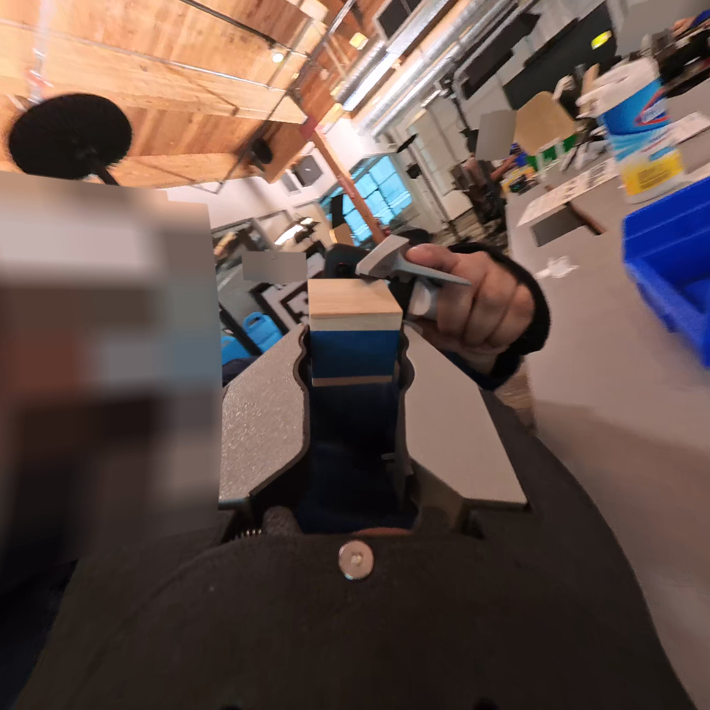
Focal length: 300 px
Q1. Find how much deeper pixel (57, 134) is than pixel (450, 553) in this image. A rough figure will do.
A1. 96 centimetres

Q2. Measure pixel (558, 290) to pixel (705, 337), straight line. A rough figure will do.
A2. 33 centimetres

Q3. Could you estimate how far pixel (425, 335) is from the camera? A rough figure will do.
A3. 23 centimetres

Q4. Kindly provide the distance between pixel (425, 335) and pixel (205, 601). A rough figure will do.
A4. 21 centimetres

